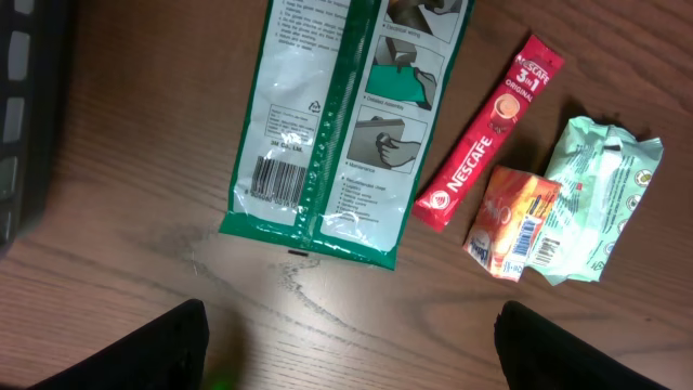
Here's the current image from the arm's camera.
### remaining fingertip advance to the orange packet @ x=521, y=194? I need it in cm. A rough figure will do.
14 cm

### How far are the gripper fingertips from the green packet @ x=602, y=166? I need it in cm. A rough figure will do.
26 cm

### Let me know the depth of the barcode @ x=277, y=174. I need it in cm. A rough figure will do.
25 cm

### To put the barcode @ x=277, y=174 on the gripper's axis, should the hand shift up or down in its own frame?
down

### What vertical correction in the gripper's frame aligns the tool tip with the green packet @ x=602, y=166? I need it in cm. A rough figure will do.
down 2 cm

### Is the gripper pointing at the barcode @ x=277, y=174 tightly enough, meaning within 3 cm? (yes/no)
no

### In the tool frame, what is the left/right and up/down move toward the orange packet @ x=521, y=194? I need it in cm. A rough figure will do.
right 11 cm, then down 3 cm

